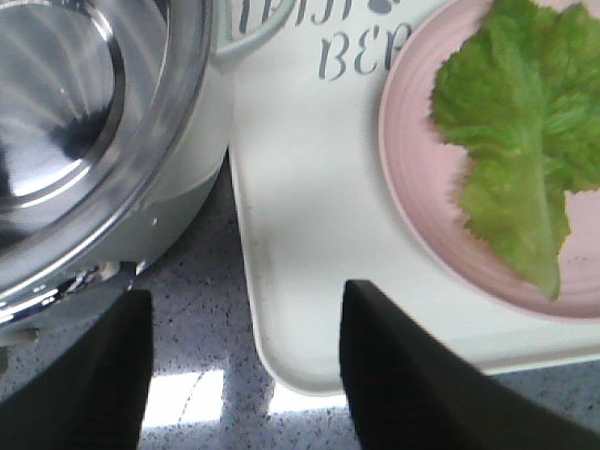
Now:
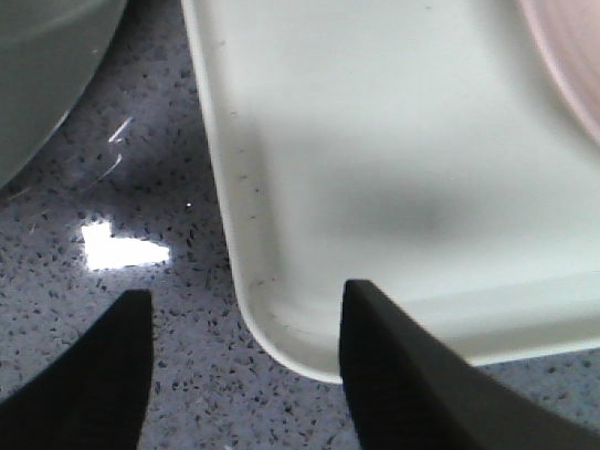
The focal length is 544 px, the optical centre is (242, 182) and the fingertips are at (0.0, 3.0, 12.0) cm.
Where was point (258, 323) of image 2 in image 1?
[267, 360]
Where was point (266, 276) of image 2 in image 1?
[271, 335]
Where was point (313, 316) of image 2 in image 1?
[298, 360]
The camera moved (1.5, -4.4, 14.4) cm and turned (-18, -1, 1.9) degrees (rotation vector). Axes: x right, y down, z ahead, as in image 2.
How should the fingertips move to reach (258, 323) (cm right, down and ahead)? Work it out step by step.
Same point in image 1: (267, 360)
Lens distortion: small
With the camera's turn undone = (267, 360) rotated by (18, 1, -1.9) degrees = (278, 182)
Parallax in y = 182 - 323 = -141 px
Pixels from centre = 182 - 182 = 0 px
Depth = (focal length × move down - pixels from centre × move ahead) / parallax = (544 × (-4.4) - 0 × 14.4) / (-141) = (-2393.6 - 0) / (-141) = -2393.6 / (-141) = 17.0 cm
Right of the camera = (x - centre x) × depth / focal length = (258 - 242) × 17.0 / 544 = 0.5 cm
Down from the camera = (y - centre y) × depth / focal length = (323 - 182) × 17.0 / 544 = 4.4 cm
Offset = (right, down, depth) - fingertips = (0.5, 4.4, 17.0) - (0.0, 3.0, 12.0) = (0.5, 1.4, 5.0) cm
Between the fingers? no
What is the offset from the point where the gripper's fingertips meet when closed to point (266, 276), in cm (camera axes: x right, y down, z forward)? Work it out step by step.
Same point in image 1: (271, 335)
Lens distortion: small
With the camera's turn undone = (271, 335) rotated by (18, 1, -1.9) degrees = (281, 159)
Parallax in y = 159 - 276 = -117 px
Pixels from centre = 159 - 182 = -23 px
Depth = (focal length × move down - pixels from centre × move ahead) / parallax = (544 × (-4.4) - (-23) × 14.4) / (-117) = (-2393.6 - (-331.2)) / (-117) = -2062.4 / (-117) = 17.6 cm
Right of the camera = (x - centre x) × depth / focal length = (266 - 242) × 17.6 / 544 = 0.8 cm
Down from the camera = (y - centre y) × depth / focal length = (276 - 182) × 17.6 / 544 = 3.0 cm
Offset = (right, down, depth) - fingertips = (0.8, 3.0, 17.6) - (0.0, 3.0, 12.0) = (0.8, 0.0, 5.6) cm
Between the fingers? no
